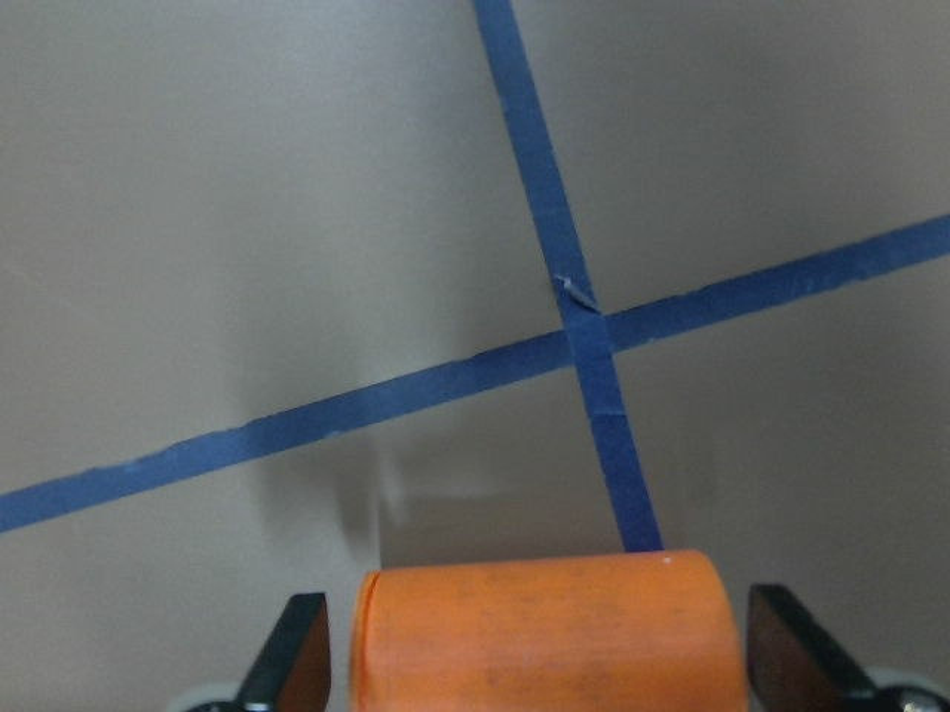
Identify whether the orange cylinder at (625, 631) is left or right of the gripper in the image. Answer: Right, that's it.
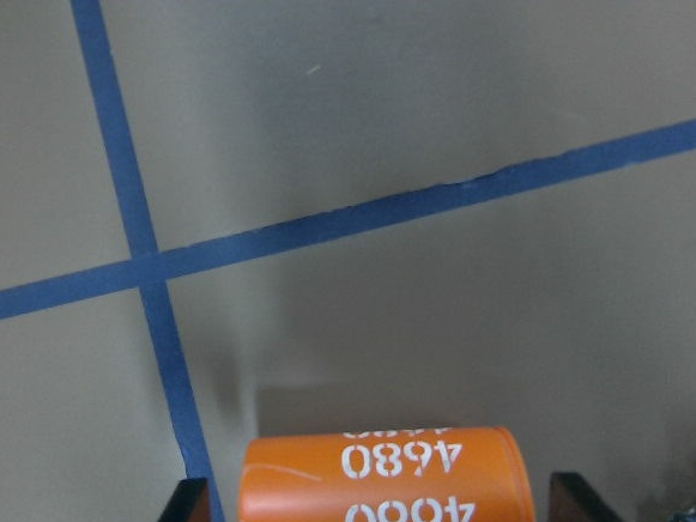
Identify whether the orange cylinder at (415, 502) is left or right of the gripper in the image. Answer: Right, that's it.
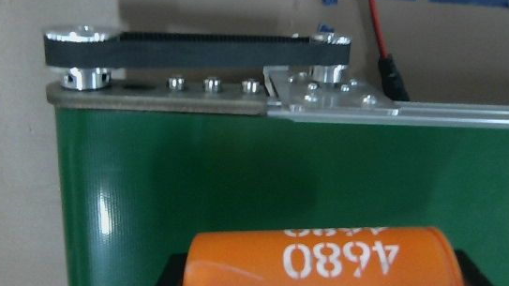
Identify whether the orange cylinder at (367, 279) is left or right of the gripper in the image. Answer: Right, that's it.
